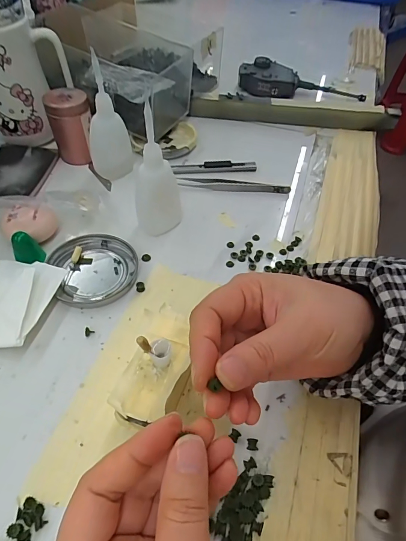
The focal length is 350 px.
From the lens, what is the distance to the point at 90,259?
1.074 ft

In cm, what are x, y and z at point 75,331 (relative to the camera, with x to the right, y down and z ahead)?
(-10.1, 5.1, 27.6)

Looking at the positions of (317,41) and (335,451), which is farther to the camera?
(317,41)

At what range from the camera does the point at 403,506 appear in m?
0.238

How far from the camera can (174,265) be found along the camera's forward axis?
0.324 meters

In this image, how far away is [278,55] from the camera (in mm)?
1032

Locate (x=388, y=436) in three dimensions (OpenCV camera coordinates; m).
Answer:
(0.162, 0.146, 0.282)

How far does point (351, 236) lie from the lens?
352mm

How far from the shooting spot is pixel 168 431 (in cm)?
14.1

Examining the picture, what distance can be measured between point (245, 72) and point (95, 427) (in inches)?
20.75

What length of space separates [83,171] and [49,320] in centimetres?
20.9

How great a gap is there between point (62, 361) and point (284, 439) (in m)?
0.171

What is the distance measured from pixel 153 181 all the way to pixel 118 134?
113mm

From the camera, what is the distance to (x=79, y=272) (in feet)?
1.045

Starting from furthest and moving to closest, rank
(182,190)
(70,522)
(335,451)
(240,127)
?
(240,127), (182,190), (335,451), (70,522)

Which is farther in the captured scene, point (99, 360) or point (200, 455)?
point (99, 360)

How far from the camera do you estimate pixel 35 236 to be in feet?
1.089

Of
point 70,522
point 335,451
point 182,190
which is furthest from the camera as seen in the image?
point 182,190

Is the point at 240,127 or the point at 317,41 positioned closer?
the point at 240,127

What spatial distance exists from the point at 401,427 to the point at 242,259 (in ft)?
0.667

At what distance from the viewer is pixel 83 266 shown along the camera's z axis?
0.323 m

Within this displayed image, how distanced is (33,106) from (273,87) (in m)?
0.324

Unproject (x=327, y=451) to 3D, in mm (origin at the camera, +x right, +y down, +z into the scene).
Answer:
(84, 123, 217)
